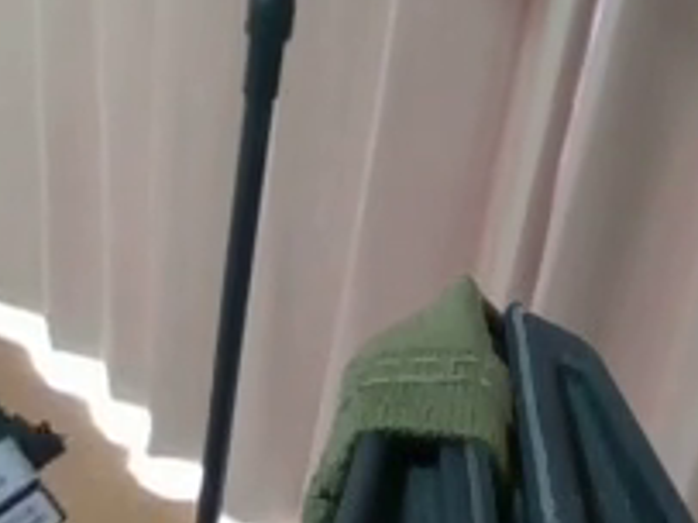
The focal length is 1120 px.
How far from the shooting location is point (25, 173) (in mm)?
1421

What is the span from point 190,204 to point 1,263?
433 millimetres

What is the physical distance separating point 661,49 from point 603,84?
4.8 centimetres

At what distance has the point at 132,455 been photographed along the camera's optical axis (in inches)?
56.84

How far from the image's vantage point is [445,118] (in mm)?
959

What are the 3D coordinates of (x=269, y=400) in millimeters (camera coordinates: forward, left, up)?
(1255, 90, -158)

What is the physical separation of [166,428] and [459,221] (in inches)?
21.87

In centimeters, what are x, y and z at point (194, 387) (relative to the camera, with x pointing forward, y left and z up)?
(134.6, 18.7, -15.3)

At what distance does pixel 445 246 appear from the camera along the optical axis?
101.0cm

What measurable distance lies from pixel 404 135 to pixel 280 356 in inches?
13.52

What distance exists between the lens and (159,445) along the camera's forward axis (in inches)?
54.97

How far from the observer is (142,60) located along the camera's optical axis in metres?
1.201

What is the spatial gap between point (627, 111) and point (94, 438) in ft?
3.067

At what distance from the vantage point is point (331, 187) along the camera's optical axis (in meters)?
1.085

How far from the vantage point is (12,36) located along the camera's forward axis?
1.350 metres

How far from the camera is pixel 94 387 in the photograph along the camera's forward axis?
147.3 centimetres

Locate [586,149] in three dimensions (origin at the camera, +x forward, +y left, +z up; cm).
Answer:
(86.1, -18.0, 8.3)
